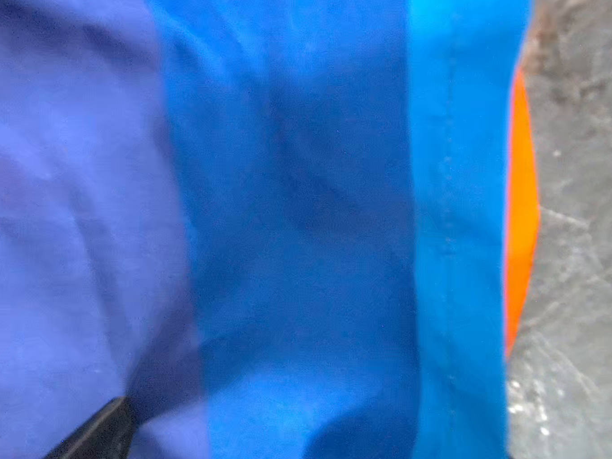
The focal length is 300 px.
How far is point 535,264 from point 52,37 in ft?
0.432

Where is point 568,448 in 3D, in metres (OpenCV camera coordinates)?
(0.074, 0.058, 0.090)

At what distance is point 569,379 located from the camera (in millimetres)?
87

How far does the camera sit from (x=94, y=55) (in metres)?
0.068

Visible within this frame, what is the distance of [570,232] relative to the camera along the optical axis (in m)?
0.083

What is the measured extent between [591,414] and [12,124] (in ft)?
0.551

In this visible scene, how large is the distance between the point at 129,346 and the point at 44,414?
3.5cm

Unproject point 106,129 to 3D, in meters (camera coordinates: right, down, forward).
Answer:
(-0.049, -0.023, 0.071)

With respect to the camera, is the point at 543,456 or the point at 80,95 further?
the point at 543,456

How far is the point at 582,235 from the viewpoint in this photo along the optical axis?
0.083 m

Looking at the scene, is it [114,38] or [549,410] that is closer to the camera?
[114,38]

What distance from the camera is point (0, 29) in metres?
0.067

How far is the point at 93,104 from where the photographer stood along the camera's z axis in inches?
2.77

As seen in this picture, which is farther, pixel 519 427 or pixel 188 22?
pixel 519 427

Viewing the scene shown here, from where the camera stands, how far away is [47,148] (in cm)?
7.1

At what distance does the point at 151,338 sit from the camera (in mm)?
86

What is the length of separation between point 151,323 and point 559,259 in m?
0.114

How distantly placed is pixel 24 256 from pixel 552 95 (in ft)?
0.469

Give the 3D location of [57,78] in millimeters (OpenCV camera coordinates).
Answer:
(-60, -34, 69)

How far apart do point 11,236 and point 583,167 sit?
14.9cm

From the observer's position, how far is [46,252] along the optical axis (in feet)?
0.254
